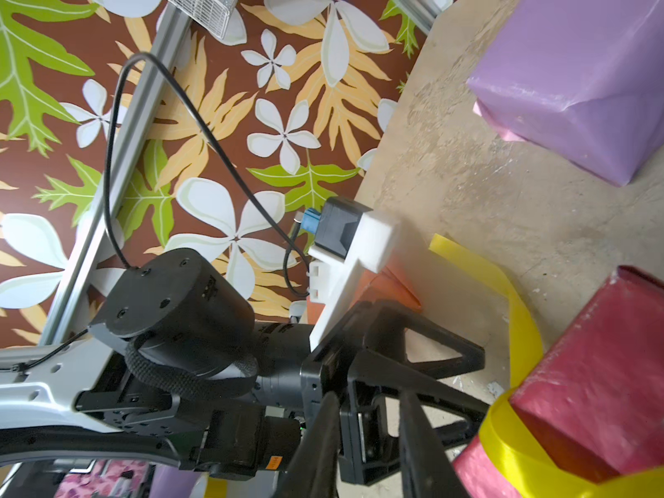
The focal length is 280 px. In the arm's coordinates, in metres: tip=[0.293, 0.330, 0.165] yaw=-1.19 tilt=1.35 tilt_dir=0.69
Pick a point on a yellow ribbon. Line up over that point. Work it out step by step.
Yellow ribbon: at (502, 424)
Where the gripper would land: (485, 433)
Gap right in the image ≈ 0.007 m
Gap up in the image ≈ 0.002 m
Image right, in the arm's axes = (cos(yaw), sin(yaw)) = (cos(-1.19), sin(-1.19)) = (0.372, -0.928)
Image up, in the arm's axes = (-sin(yaw), cos(yaw)) = (0.928, 0.372)
Move = gap right · image right + gap up · image up = 0.007 · (0.372, -0.928) + 0.002 · (0.928, 0.372) = (0.004, -0.006) m
Goal = tip + move = (0.293, 0.330) + (0.004, -0.006) = (0.297, 0.324) m
Distance to move = √(0.004² + (-0.006)²) = 0.007 m
Lined up already (within 0.02 m)? 0.007 < 0.02, so yes
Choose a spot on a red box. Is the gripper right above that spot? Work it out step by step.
Red box: at (643, 393)
Where the gripper would land: (485, 433)
Gap right in the image ≈ 0.058 m
Gap up in the image ≈ 0.004 m
Image right, in the arm's axes = (cos(yaw), sin(yaw)) = (cos(-1.19), sin(-1.19)) = (0.372, -0.928)
Image up, in the arm's axes = (-sin(yaw), cos(yaw)) = (0.928, 0.372)
Move = gap right · image right + gap up · image up = 0.058 · (0.372, -0.928) + 0.004 · (0.928, 0.372) = (0.025, -0.052) m
Goal = tip + move = (0.293, 0.330) + (0.025, -0.052) = (0.318, 0.278) m
Distance to move = √(0.025² + (-0.052)²) = 0.058 m
Lined up (within 0.02 m)? 0.058 ≥ 0.02, so no
